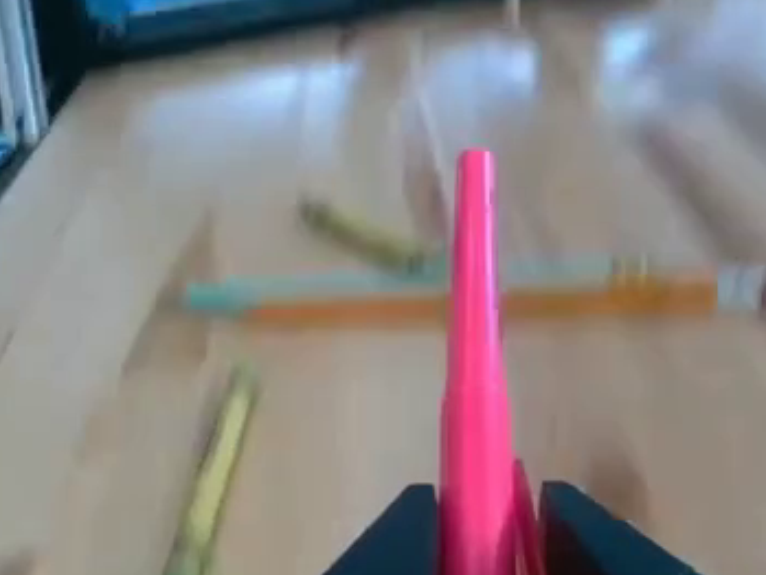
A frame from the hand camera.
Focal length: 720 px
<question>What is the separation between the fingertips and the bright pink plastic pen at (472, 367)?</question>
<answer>29 mm</answer>
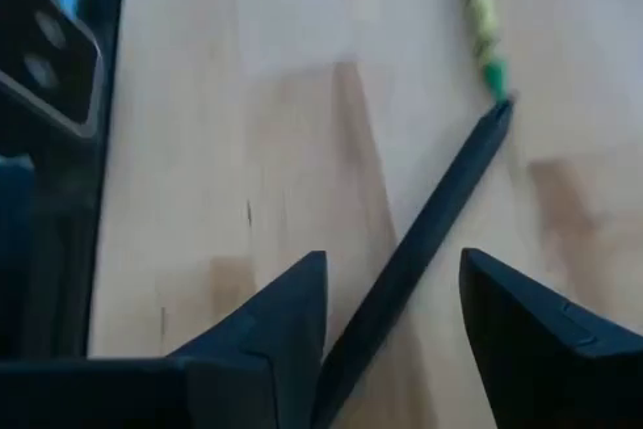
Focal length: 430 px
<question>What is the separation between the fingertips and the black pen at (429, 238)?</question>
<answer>23 mm</answer>
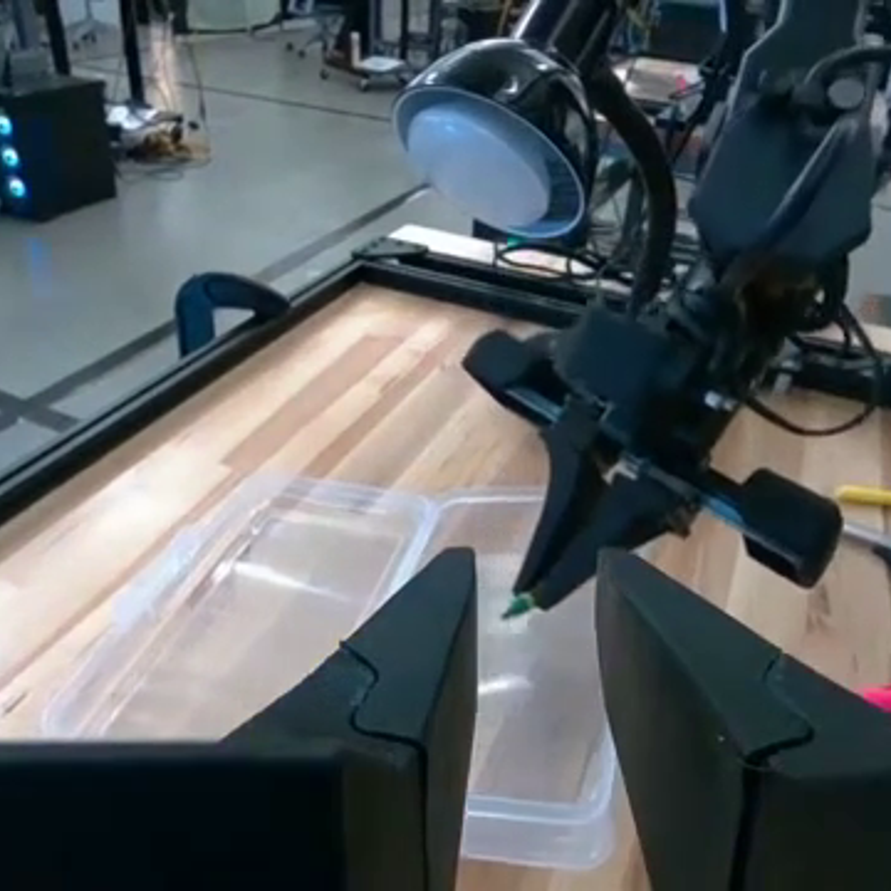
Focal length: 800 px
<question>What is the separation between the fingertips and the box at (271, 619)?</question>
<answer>347 mm</answer>
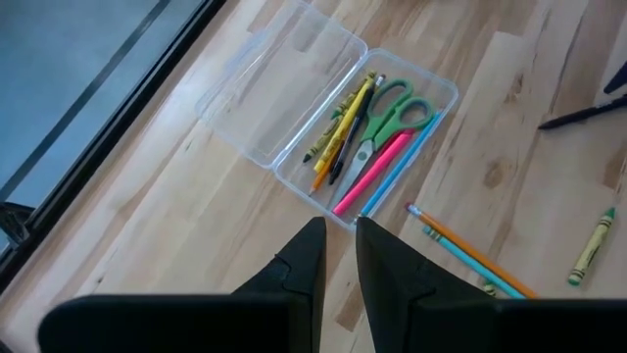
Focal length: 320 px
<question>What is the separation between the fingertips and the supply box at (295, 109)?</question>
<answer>342 mm</answer>
